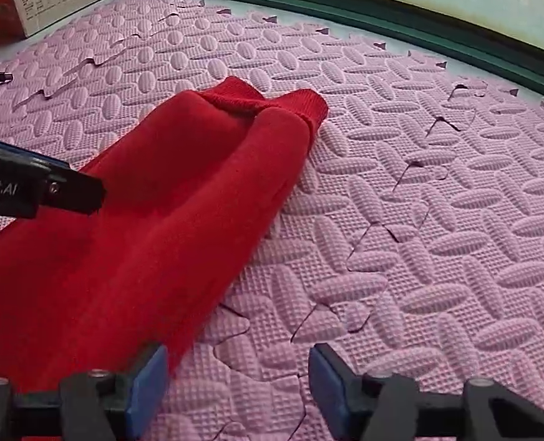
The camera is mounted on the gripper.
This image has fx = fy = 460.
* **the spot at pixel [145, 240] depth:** 20 cm
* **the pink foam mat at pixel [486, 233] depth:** 22 cm
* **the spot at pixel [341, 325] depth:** 19 cm
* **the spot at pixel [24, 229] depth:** 20 cm
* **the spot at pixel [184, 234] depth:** 19 cm
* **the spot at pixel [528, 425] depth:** 7 cm
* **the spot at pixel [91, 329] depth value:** 16 cm
